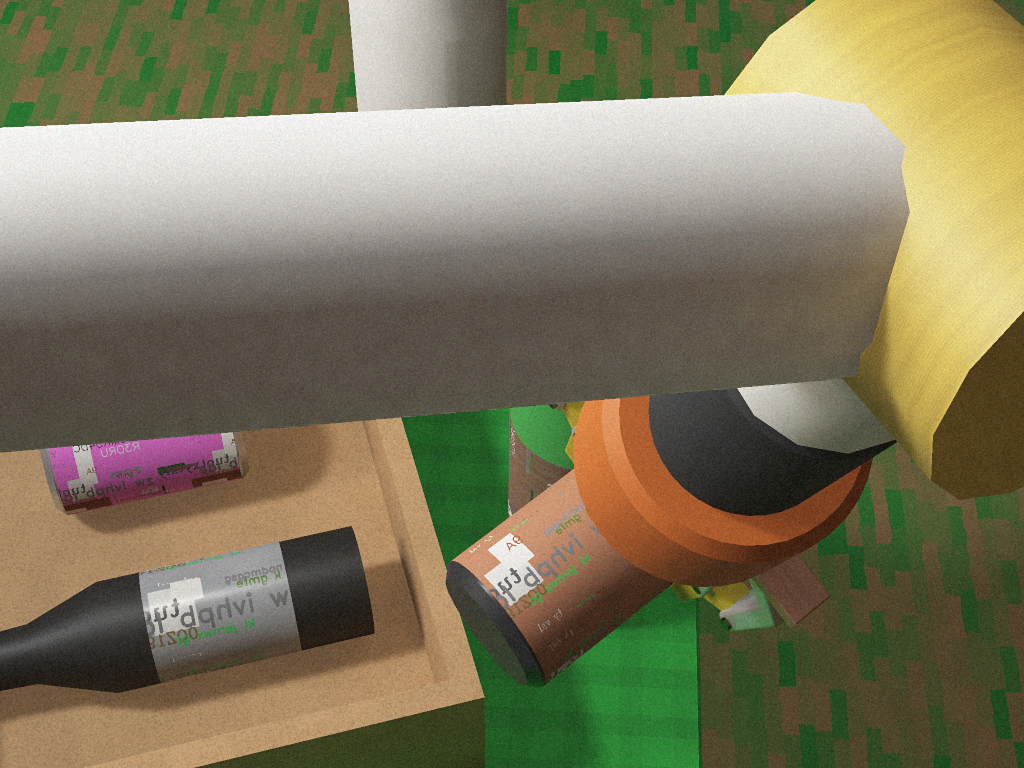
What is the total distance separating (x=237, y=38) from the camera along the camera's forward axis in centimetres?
240.3

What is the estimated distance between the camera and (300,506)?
928mm

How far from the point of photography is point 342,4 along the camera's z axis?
2.46 m

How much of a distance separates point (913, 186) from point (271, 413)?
11.2 cm

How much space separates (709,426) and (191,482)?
57.8 cm

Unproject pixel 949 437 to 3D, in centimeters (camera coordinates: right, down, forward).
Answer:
(7.3, 0.9, 26.4)

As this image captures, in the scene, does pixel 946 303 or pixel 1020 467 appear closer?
pixel 946 303

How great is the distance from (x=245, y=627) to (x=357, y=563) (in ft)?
0.22

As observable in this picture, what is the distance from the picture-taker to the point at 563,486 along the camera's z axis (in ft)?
1.79

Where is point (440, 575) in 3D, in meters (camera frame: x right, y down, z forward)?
(-0.037, 0.099, 0.813)

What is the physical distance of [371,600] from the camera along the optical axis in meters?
0.89

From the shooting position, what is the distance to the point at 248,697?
847mm

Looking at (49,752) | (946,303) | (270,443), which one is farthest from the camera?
(270,443)

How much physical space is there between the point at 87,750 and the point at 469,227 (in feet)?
2.15

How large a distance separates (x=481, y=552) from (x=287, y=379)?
0.962 ft

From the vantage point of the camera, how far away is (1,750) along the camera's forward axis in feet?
2.71

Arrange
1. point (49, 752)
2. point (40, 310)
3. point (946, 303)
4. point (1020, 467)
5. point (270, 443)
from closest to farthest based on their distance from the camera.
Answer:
1. point (40, 310)
2. point (946, 303)
3. point (1020, 467)
4. point (49, 752)
5. point (270, 443)

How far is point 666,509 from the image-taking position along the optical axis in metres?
0.42

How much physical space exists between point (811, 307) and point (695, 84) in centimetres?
213.8

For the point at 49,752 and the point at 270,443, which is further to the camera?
the point at 270,443

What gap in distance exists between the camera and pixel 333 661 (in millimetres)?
861

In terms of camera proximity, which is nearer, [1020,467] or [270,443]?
[1020,467]

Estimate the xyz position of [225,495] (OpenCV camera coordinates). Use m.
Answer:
(-0.170, 0.066, 0.933)
